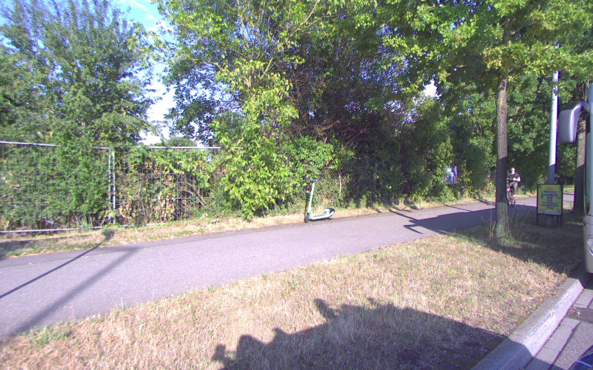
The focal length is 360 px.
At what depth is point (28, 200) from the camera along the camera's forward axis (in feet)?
25.4

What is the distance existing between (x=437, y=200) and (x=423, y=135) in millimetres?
3237

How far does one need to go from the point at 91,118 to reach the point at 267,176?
14.3 ft

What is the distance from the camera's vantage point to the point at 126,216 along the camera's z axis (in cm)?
981

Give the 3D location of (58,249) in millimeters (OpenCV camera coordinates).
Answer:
(-3867, 1012, 5910)

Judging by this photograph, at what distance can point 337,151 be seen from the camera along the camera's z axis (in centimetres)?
1154

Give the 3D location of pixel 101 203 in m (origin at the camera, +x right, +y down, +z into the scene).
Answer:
(-4.50, 0.40, 8.40)

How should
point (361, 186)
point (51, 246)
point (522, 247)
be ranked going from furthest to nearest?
1. point (361, 186)
2. point (522, 247)
3. point (51, 246)

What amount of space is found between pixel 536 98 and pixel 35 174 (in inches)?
713

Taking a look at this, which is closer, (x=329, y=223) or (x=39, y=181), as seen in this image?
(x=39, y=181)

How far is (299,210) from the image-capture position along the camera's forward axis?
10.4 meters

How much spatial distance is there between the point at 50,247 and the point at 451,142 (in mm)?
15934

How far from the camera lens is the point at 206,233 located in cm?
761

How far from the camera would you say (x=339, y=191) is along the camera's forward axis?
38.1ft

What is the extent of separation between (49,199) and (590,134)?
9.70m

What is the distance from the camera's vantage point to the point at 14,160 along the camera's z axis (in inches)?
294

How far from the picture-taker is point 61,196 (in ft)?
26.3

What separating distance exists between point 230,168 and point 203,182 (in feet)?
2.79

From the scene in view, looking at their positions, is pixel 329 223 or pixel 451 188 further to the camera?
pixel 451 188

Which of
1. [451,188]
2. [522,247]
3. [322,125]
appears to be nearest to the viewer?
[522,247]

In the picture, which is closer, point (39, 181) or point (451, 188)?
point (39, 181)

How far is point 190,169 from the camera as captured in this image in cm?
914

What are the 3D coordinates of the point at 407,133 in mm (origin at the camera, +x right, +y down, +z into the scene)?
(4406, -1961, 14470)
